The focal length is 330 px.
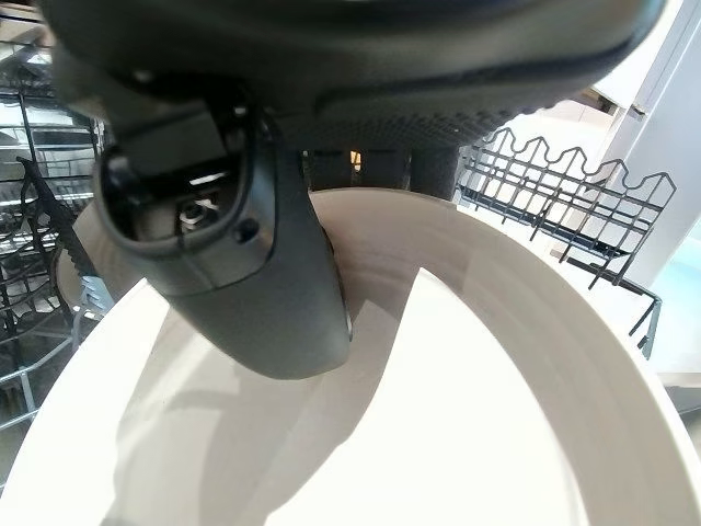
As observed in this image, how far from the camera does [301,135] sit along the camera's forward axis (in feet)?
0.20

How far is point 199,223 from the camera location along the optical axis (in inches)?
2.19

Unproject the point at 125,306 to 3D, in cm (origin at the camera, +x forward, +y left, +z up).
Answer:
(12.7, 8.6, -1.2)

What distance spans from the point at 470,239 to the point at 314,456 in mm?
91

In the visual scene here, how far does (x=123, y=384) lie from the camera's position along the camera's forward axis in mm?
124

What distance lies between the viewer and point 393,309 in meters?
0.11

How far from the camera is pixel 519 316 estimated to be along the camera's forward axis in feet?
0.32

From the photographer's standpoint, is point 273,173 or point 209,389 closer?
point 273,173

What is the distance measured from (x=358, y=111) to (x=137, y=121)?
3.5 centimetres

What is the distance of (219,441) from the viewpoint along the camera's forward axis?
0.13m

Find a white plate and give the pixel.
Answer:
(460, 362)

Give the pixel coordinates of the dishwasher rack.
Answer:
(570, 186)

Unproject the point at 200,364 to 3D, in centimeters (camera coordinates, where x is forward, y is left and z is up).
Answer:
(13.3, 6.0, -3.6)

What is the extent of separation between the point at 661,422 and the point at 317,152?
106mm

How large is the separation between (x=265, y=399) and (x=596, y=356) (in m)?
0.11

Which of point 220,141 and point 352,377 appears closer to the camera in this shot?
point 220,141

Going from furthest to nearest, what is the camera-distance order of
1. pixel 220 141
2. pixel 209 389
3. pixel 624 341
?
1. pixel 209 389
2. pixel 624 341
3. pixel 220 141

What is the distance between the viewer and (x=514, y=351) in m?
0.10

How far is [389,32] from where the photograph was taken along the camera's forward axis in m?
0.04
